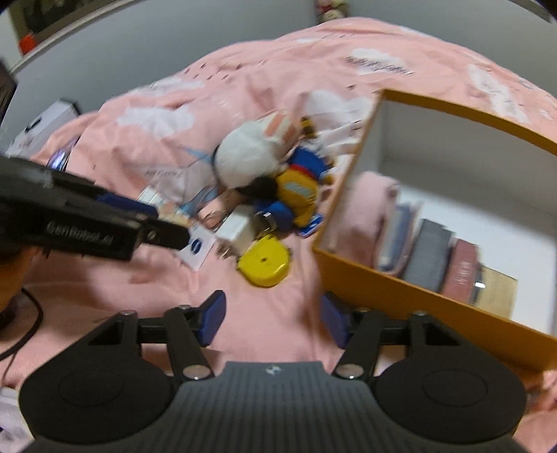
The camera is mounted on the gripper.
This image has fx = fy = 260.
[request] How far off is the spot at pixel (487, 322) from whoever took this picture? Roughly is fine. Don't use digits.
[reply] one hundred twenty-seven millimetres
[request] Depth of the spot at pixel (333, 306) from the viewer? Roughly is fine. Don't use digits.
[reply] one hundred four millimetres
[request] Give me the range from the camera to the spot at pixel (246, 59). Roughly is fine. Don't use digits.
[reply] six hundred ten millimetres
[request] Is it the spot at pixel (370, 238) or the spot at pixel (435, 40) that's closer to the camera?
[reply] the spot at pixel (370, 238)
